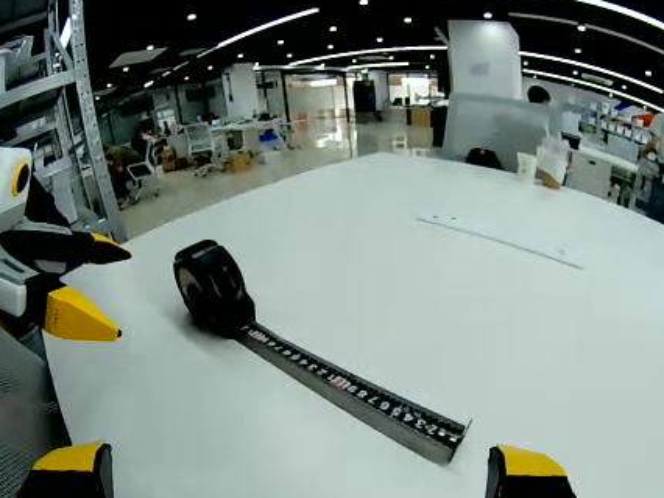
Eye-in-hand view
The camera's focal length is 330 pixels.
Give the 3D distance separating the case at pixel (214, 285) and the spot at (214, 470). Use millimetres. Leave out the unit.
164
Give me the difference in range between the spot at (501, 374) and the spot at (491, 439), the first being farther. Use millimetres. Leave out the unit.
53
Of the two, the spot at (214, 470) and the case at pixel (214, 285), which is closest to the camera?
spot at (214, 470)
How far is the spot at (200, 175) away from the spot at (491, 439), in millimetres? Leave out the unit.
4765
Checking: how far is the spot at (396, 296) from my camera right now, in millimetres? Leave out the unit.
346
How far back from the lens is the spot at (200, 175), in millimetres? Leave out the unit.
4354
